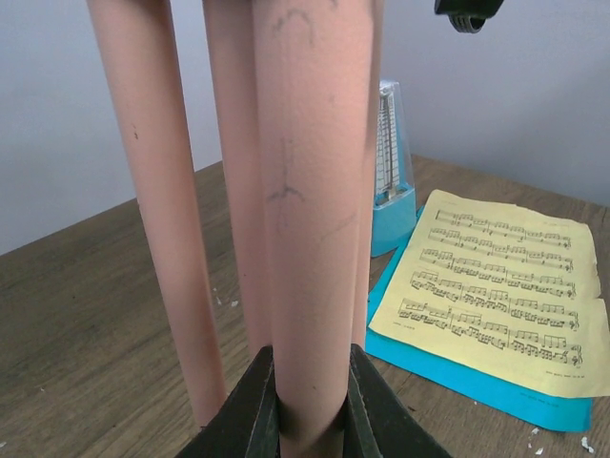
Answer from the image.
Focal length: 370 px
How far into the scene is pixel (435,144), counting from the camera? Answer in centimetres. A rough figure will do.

74 cm

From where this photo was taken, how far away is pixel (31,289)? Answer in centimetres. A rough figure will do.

45 cm

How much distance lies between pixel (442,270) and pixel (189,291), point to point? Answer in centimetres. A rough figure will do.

40 cm

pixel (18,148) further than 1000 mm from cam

no

